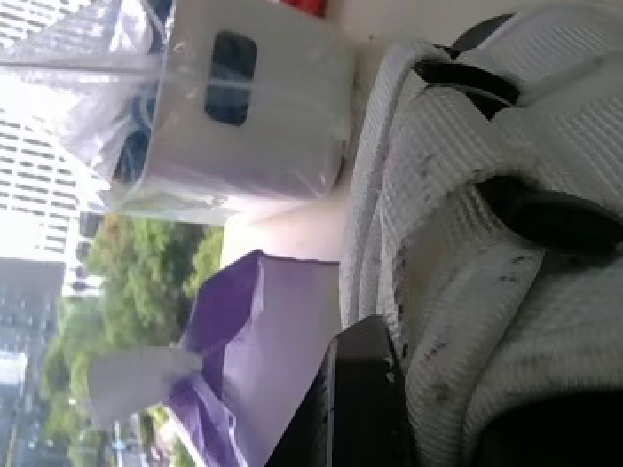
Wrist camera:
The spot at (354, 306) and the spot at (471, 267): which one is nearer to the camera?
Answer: The spot at (471, 267).
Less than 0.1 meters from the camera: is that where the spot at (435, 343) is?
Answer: Yes.
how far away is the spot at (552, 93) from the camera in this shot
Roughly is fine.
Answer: 0.10 meters.
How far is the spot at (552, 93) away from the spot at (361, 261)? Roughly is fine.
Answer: 0.04 meters.
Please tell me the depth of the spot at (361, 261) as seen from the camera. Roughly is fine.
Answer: 0.11 meters.
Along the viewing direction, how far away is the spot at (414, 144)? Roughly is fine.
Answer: 0.08 meters.
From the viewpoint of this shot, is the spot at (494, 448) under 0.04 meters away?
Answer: No.
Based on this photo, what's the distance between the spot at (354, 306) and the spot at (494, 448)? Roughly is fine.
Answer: 0.06 meters.
